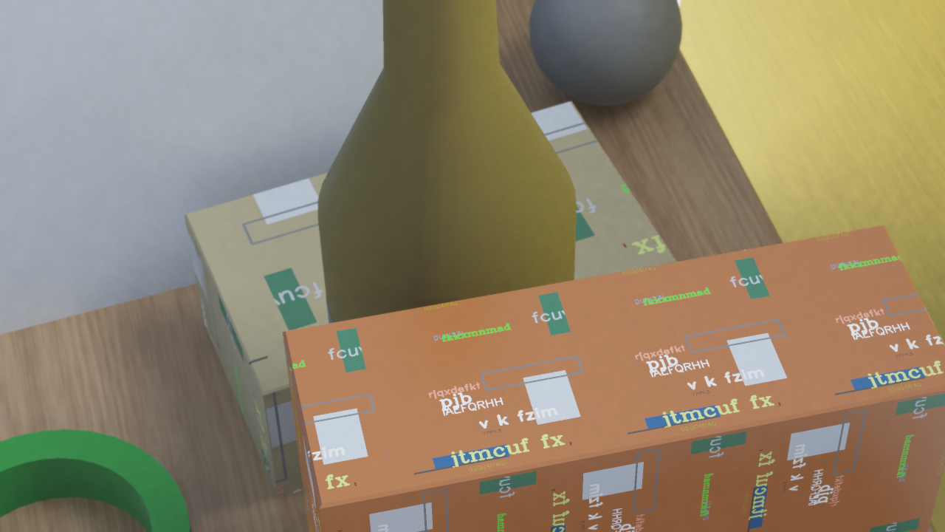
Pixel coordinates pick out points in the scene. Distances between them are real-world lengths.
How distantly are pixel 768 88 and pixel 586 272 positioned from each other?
0.729 meters

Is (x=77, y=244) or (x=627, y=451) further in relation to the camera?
(x=77, y=244)

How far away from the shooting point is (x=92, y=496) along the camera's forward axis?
744 millimetres

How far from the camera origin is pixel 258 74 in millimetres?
751

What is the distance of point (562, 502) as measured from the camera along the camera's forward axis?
0.505 metres

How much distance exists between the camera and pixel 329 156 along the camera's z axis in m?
0.793

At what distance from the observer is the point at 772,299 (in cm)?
52.7

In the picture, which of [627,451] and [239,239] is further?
[239,239]

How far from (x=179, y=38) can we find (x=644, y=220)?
0.608 ft

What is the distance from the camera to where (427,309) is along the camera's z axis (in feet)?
1.728

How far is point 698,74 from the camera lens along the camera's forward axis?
1585 millimetres

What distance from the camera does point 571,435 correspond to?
1.632 feet

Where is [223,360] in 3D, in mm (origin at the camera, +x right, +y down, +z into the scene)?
(-97, 37, 779)

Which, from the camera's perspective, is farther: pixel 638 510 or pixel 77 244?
pixel 77 244

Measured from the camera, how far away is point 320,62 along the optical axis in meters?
0.757

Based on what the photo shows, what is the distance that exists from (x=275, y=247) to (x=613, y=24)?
187 millimetres

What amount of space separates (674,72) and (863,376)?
0.410m

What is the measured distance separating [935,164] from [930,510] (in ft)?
2.157

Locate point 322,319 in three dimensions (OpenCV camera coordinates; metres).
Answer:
(-0.054, 0.019, 0.722)

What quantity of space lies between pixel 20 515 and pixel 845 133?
719mm

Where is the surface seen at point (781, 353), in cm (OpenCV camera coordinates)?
(7.9, 2.3, 51.4)
